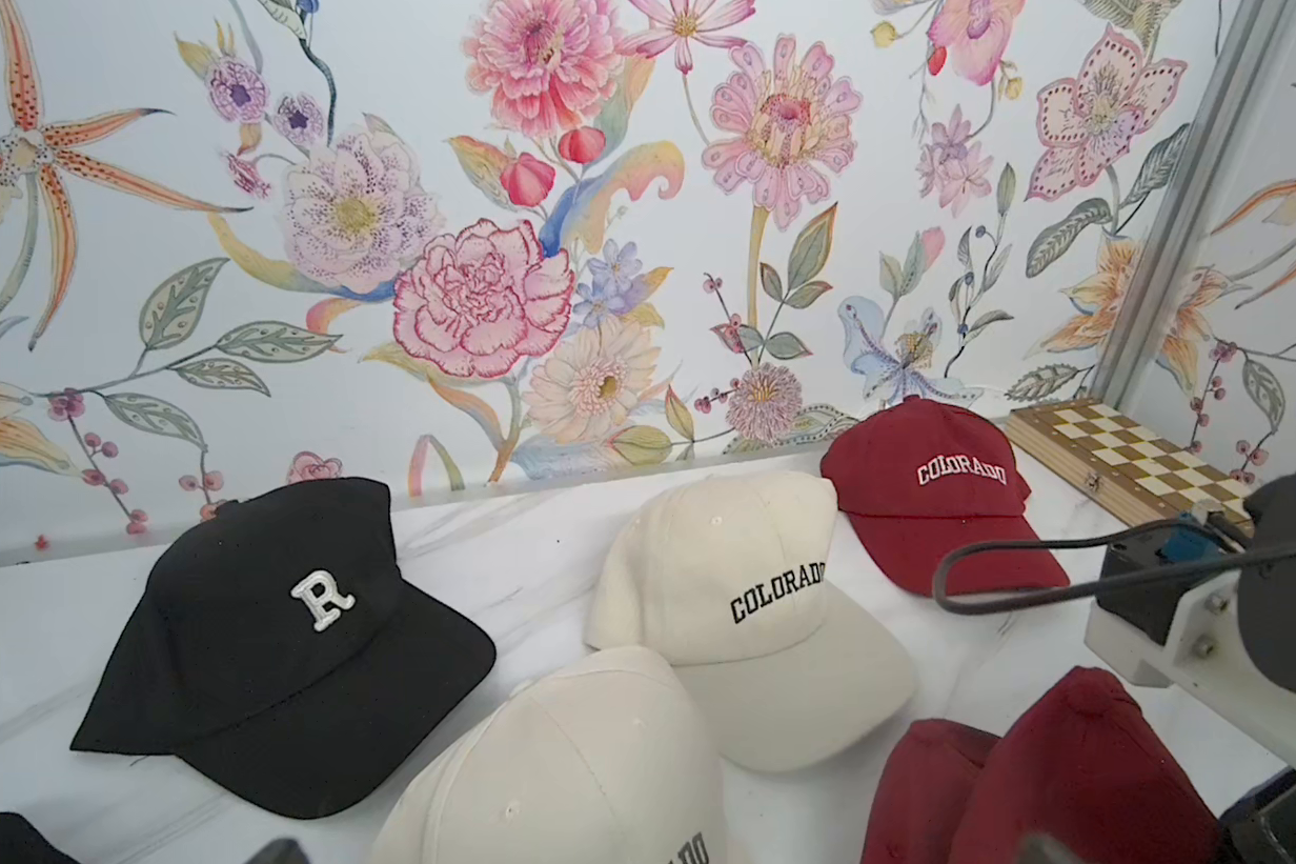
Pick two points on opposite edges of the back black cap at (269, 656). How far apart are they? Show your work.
Actual span ~ 19.7 cm
Opposite edges: (164, 554), (389, 773)
Apparent span = sqrt((389 - 164)**2 + (773 - 554)**2) = 314 px
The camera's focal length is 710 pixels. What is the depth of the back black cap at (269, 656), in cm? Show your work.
Depth = focal length * actual span / apparent span = 710 * 19.7 / 314 = 44.5 cm
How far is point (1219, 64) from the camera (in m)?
0.729
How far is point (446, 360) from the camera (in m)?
0.634
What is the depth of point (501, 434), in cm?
68.2
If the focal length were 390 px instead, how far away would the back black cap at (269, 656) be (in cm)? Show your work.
Depth = focal length * actual span / apparent span = 390 * 19.7 / 314 = 24.5 cm
